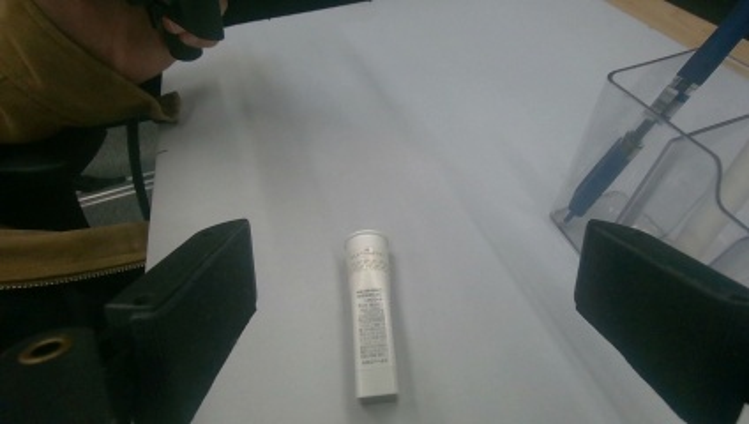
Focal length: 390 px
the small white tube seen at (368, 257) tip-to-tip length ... 89 millimetres.
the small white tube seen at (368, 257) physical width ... 19 millimetres.
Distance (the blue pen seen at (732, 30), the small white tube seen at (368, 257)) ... 198 millimetres.
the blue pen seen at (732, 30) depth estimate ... 170 millimetres.
